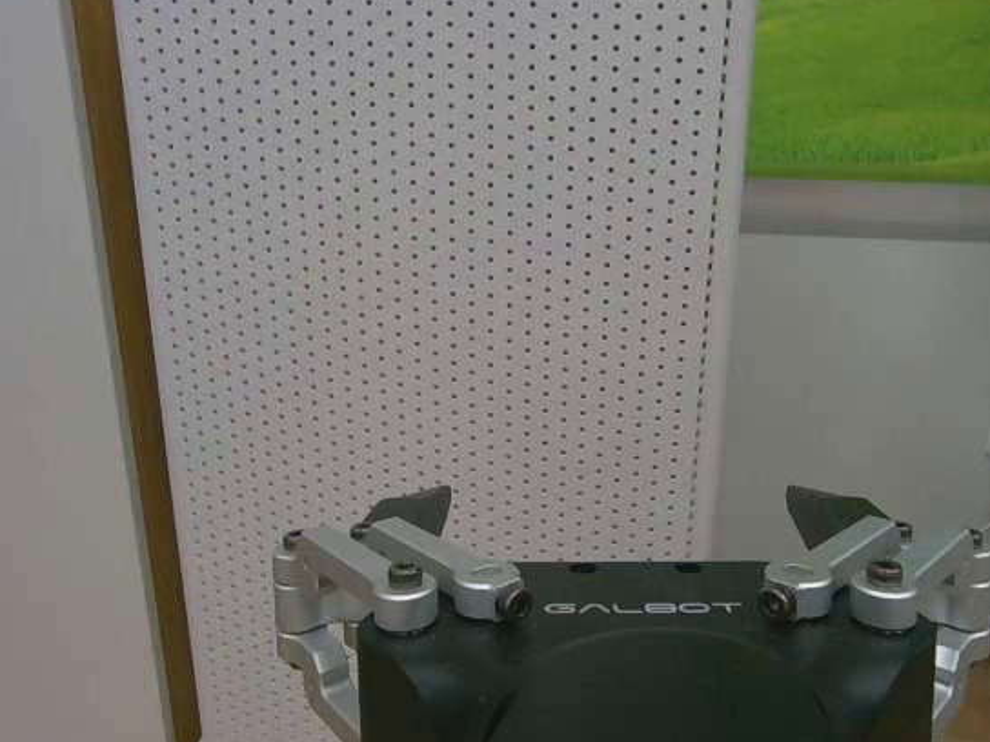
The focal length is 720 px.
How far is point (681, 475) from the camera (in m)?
0.657
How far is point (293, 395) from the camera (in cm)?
67.5
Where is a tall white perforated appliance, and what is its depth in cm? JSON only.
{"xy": [437, 120], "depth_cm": 59.6}
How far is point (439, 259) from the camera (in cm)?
62.7
